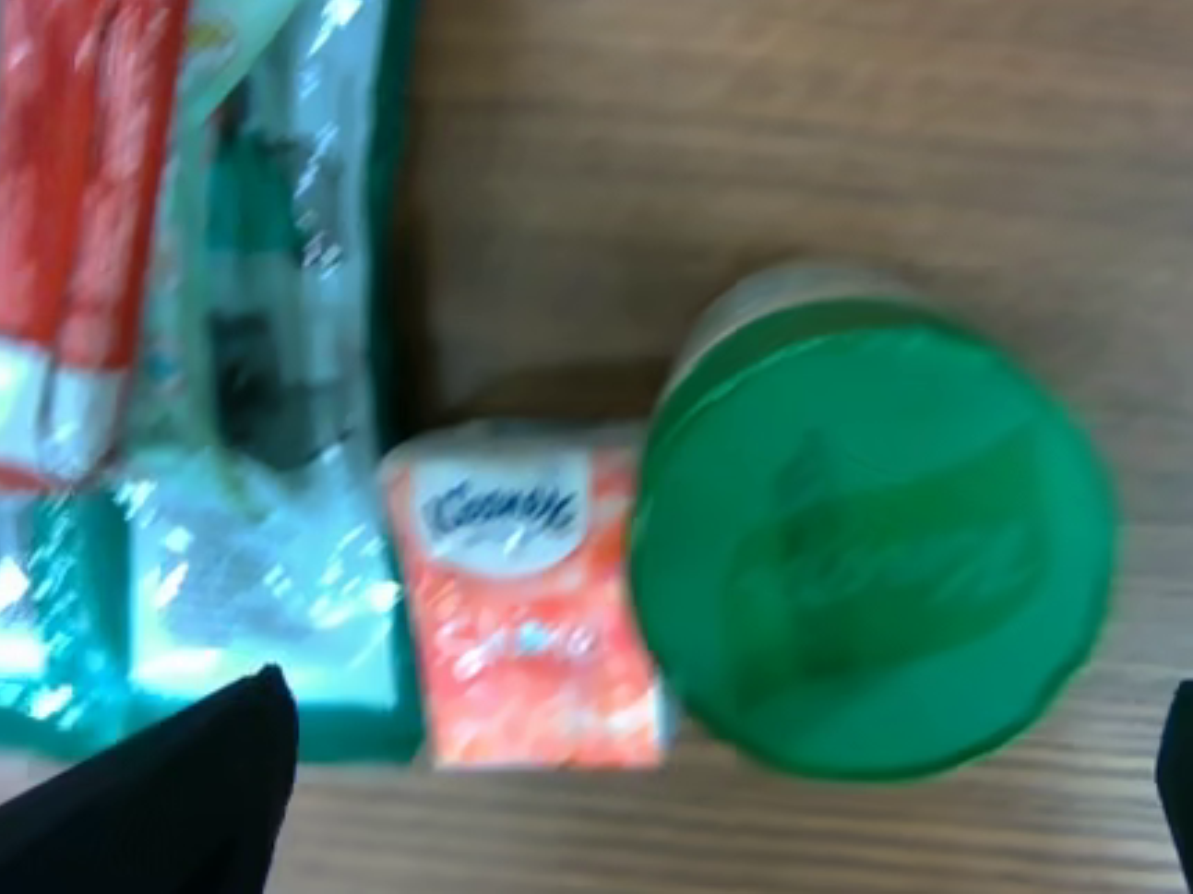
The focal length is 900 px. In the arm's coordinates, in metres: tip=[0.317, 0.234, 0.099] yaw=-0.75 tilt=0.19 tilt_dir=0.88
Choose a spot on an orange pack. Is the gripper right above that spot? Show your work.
Orange pack: at (524, 599)
Where the gripper would land: (729, 612)
Gap right in the picture ≈ -0.043 m
Gap up in the picture ≈ -0.027 m
Picture right, in the arm's axes = (cos(yaw), sin(yaw)) = (cos(-0.75), sin(-0.75)) = (0.732, -0.682)
Picture up, in the arm's axes = (-sin(yaw), cos(yaw)) = (0.682, 0.732)
Move = gap right × picture right + gap up × picture up = -0.043 × (0.732, -0.682) + (-0.027) × (0.682, 0.732) = (-0.050, 0.010) m
New position = tip + move = (0.317, 0.234) + (-0.050, 0.010) = (0.267, 0.244) m
Length of the move = √((-0.050)² + 0.010²) = 0.051 m
Lined up (within 0.02 m)? 0.051 ≥ 0.02, so no
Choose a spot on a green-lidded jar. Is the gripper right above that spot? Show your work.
Green-lidded jar: at (873, 535)
Where the gripper would land: (729, 612)
Gap right in the picture ≈ 0.019 m
Gap up in the picture ≈ 0.011 m
Picture right, in the arm's axes = (cos(yaw), sin(yaw)) = (cos(-0.75), sin(-0.75)) = (0.732, -0.682)
Picture up, in the arm's axes = (-sin(yaw), cos(yaw)) = (0.682, 0.732)
Move = gap right × picture right + gap up × picture up = 0.019 × (0.732, -0.682) + 0.011 × (0.682, 0.732) = (0.021, -0.005) m
New position = tip + move = (0.317, 0.234) + (0.021, -0.005) = (0.338, 0.229) m
Length of the move = √(0.021² + (-0.005)²) = 0.022 m
Lined up (within 0.02 m)? 0.022 ≥ 0.02, so no
